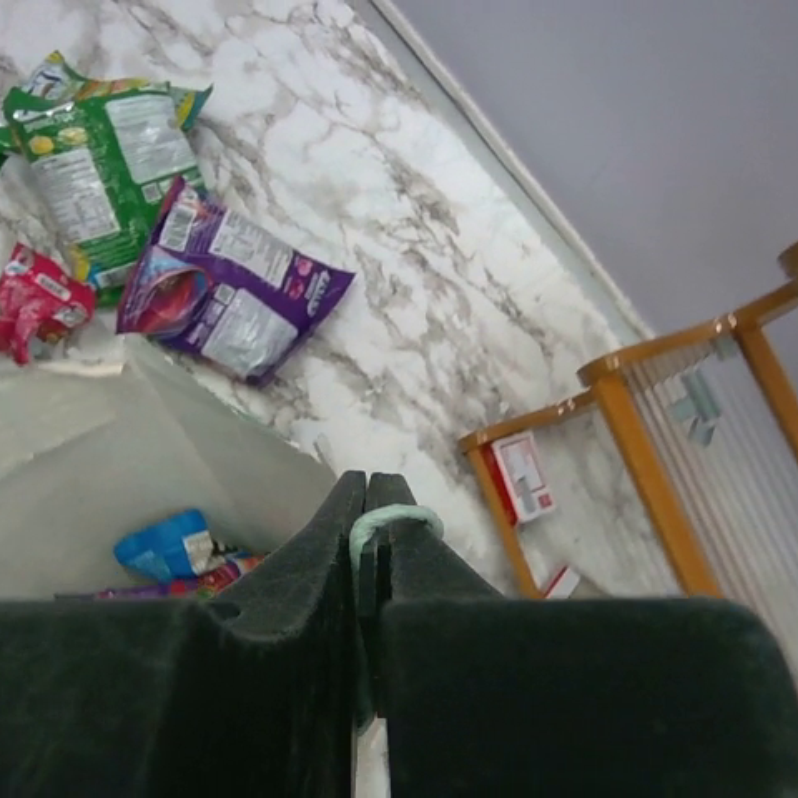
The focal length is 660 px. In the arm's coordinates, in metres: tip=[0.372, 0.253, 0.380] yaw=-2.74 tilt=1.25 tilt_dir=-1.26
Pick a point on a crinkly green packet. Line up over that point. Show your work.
Crinkly green packet: pixel (103, 145)
Where the gripper would land: (260, 597)
Offset right in the image ≈ -0.134 m
Offset up in the image ≈ 0.303 m
Image right, in the arm's axes = (cos(yaw), sin(yaw)) = (cos(-2.74), sin(-2.74)) = (-0.920, -0.391)
Image up, in the arm's axes = (-sin(yaw), cos(yaw)) = (0.391, -0.920)
Move = offset right * image right + offset up * image up = -0.134 * (-0.920, -0.391) + 0.303 * (0.391, -0.920) = (0.242, -0.226) m
New position = tip + move = (0.372, 0.253) + (0.242, -0.226) = (0.614, 0.027) m
Length of the move = sqrt(0.242^2 + (-0.226)^2) = 0.331 m
Lined up before moving (within 0.02 m)? 0.331 >= 0.02, so no
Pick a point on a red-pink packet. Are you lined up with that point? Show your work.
Red-pink packet: pixel (40, 300)
Where the gripper would land: (260, 597)
Offset right in the image ≈ -0.171 m
Offset up in the image ≈ 0.202 m
Image right, in the arm's axes = (cos(yaw), sin(yaw)) = (cos(-2.74), sin(-2.74)) = (-0.920, -0.391)
Image up, in the arm's axes = (-sin(yaw), cos(yaw)) = (0.391, -0.920)
Move = offset right * image right + offset up * image up = -0.171 * (-0.920, -0.391) + 0.202 * (0.391, -0.920) = (0.236, -0.119) m
New position = tip + move = (0.372, 0.253) + (0.236, -0.119) = (0.608, 0.134) m
Length of the move = sqrt(0.236^2 + (-0.119)^2) = 0.264 m
Lined up (within 0.02 m)? 0.264 >= 0.02, so no
